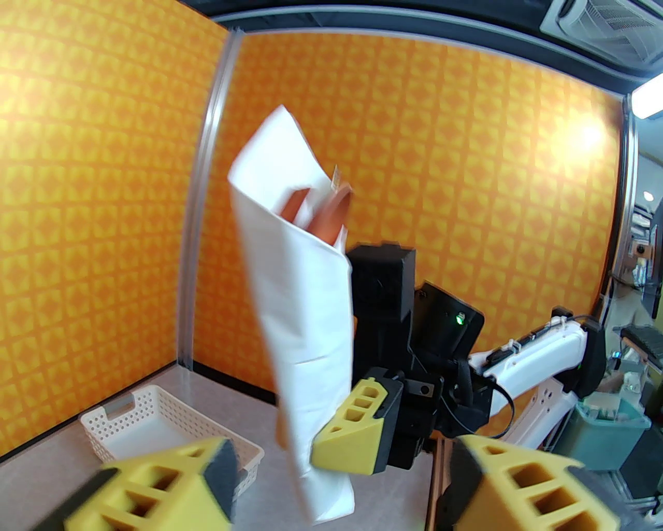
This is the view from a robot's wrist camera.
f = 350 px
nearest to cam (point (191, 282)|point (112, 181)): Point (112, 181)
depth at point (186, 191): 80.2 cm
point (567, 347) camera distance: 34.9 cm
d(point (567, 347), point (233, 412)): 68.4 cm
